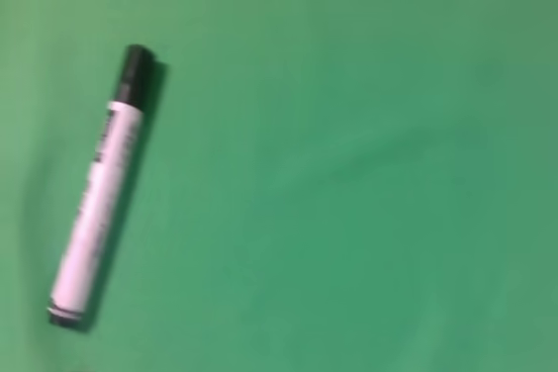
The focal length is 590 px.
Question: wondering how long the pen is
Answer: 0.146 metres

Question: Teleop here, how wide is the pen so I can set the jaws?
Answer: 0.020 metres

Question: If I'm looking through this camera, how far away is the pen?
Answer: 0.299 metres

